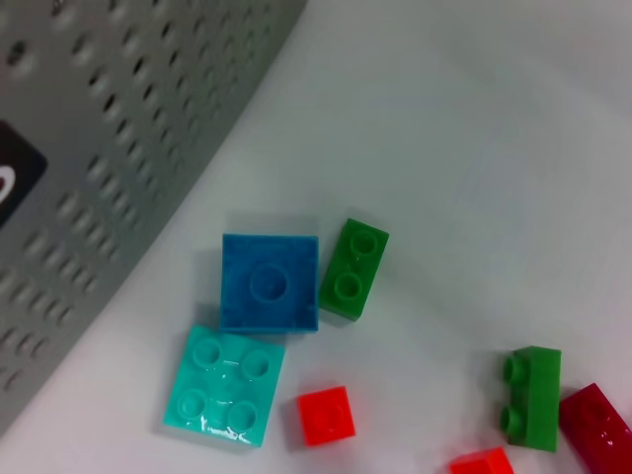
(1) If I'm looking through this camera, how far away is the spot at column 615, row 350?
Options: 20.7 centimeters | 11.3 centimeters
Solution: 20.7 centimeters
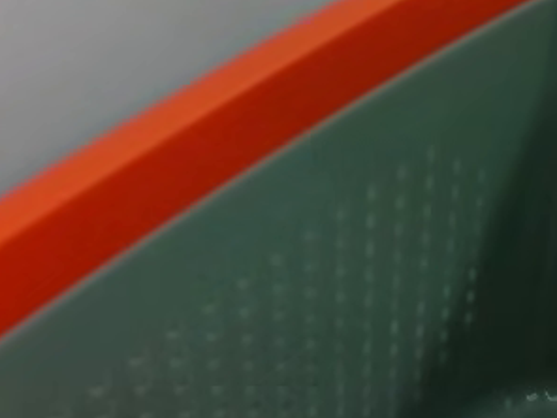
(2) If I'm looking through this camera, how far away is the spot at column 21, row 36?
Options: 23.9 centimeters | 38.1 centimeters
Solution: 23.9 centimeters
